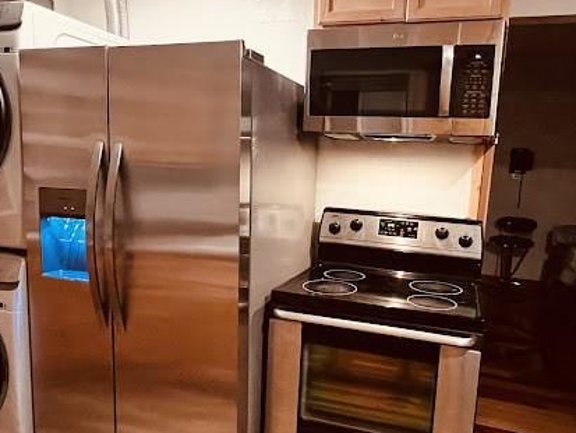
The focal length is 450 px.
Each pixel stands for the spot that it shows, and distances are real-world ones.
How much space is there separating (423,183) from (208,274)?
1.14 metres

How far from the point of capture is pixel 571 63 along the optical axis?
4.31m

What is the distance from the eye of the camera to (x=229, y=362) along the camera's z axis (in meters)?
1.60

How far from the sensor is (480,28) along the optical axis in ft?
5.46

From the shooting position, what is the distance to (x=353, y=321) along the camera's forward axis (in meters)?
1.61

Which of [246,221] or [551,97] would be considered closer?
[246,221]

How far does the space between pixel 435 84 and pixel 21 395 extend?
82.1 inches

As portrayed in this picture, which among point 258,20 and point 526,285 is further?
point 526,285

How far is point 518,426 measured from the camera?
2410 mm

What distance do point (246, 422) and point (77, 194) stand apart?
1.05m

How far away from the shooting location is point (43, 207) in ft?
5.91

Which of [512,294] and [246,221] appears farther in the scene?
[512,294]

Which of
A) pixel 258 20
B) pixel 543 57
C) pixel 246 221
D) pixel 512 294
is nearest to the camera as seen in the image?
pixel 246 221

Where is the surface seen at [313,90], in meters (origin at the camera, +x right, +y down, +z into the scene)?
(0.11, -0.54, 1.92)

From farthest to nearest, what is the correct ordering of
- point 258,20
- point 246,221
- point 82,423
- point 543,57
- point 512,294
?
point 512,294
point 543,57
point 258,20
point 82,423
point 246,221

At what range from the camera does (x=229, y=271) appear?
1561 millimetres

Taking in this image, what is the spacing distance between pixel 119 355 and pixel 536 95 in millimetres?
6096

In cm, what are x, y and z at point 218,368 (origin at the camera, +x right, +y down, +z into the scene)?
(-24, 54, 162)

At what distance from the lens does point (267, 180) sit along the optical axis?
1.71 m

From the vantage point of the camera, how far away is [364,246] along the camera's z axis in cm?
213

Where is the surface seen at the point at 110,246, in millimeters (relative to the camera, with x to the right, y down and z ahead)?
(-621, 108, 1648)

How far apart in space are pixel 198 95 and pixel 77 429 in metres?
1.42

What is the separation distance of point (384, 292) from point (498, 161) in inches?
199
